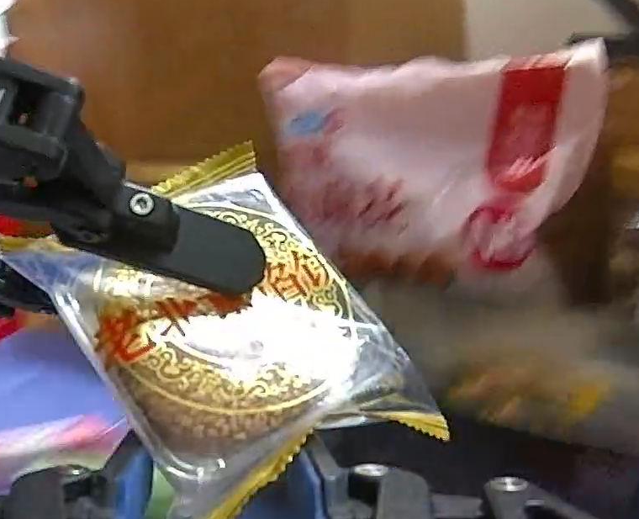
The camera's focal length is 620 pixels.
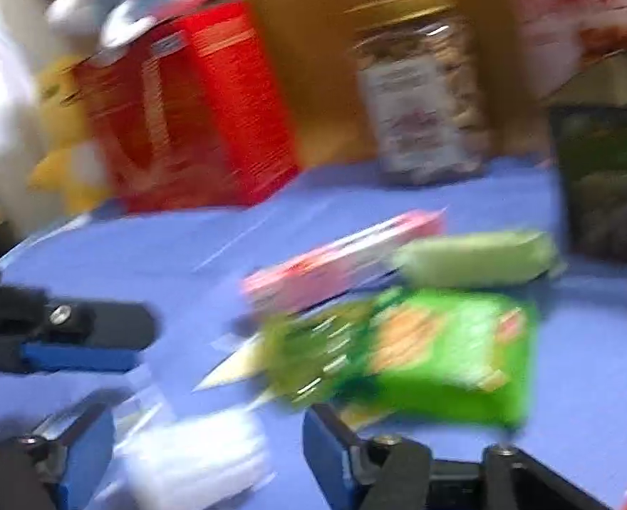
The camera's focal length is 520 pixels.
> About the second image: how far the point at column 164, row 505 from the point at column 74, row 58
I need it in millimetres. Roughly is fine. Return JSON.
{"value_mm": 559}
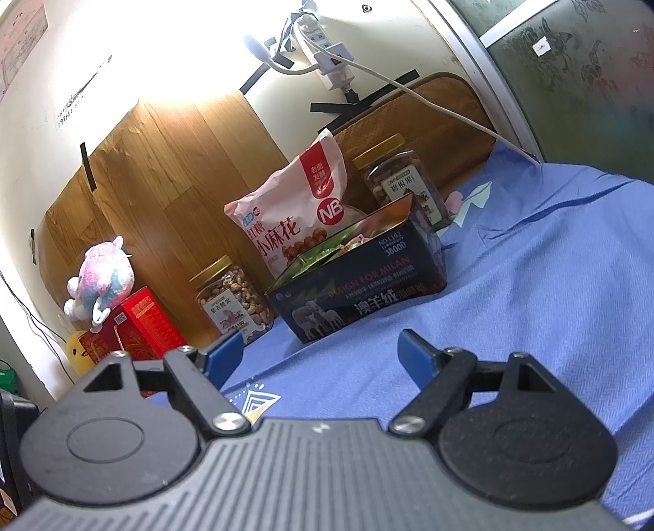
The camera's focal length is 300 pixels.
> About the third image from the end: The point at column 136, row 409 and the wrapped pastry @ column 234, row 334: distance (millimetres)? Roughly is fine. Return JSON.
{"value_mm": 30}
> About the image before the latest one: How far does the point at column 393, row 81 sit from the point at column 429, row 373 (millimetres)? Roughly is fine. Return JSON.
{"value_mm": 271}
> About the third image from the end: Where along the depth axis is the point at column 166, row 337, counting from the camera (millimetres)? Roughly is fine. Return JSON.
{"value_mm": 150}
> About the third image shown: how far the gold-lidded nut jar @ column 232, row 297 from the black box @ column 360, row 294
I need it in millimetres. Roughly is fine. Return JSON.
{"value_mm": 258}
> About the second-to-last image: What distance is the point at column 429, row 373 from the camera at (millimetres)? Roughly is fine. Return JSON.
{"value_mm": 190}
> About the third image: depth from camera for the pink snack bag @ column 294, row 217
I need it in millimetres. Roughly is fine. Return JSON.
{"value_mm": 476}
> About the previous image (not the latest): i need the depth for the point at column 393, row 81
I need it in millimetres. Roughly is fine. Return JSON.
{"value_mm": 395}
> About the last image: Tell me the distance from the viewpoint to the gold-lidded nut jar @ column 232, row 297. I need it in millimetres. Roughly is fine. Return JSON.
{"value_mm": 497}
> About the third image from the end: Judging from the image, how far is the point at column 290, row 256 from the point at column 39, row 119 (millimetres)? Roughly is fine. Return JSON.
{"value_mm": 86}
